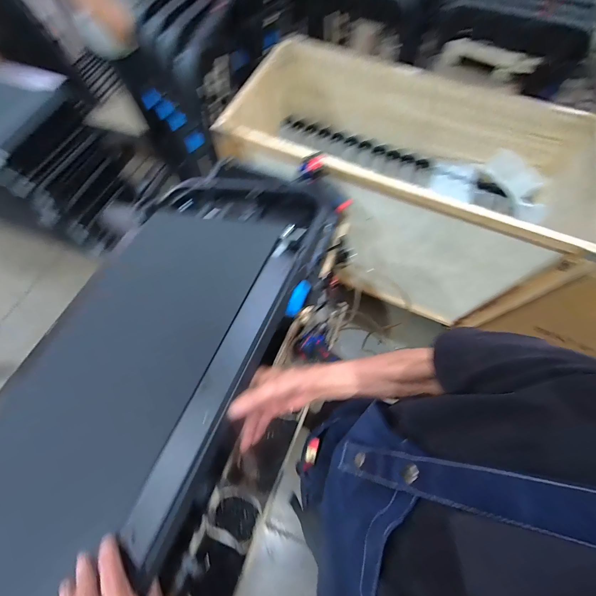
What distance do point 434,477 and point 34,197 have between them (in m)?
1.61

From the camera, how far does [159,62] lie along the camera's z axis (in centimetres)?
82.0

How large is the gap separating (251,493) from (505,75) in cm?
228.9

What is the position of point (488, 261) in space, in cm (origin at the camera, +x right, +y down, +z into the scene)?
(70.9, -13.4, 104.5)

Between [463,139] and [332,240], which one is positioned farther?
[463,139]

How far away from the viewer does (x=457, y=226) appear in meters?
0.97

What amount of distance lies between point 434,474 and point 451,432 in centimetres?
3.5

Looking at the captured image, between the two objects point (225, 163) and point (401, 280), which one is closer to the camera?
point (225, 163)

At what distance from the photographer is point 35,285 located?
1.73 meters

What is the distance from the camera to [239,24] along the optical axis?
121.2cm

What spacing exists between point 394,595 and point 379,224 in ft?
4.06

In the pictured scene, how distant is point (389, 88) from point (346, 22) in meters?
0.91

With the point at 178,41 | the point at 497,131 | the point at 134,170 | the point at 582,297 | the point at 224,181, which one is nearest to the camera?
the point at 224,181

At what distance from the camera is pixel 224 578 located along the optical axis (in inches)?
26.14

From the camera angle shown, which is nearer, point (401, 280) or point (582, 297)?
point (582, 297)

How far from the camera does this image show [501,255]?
986mm

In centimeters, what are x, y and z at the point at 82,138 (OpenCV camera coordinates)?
(-97.2, -71.9, 126.5)

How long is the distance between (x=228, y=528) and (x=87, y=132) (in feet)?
5.42

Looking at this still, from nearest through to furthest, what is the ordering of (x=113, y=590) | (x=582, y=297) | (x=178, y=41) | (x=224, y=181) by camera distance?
(x=113, y=590) < (x=224, y=181) < (x=178, y=41) < (x=582, y=297)

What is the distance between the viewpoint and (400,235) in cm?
122.1

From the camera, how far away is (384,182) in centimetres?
88.1

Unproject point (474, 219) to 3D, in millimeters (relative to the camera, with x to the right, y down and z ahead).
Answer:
(558, -249, 891)

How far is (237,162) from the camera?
3.326ft
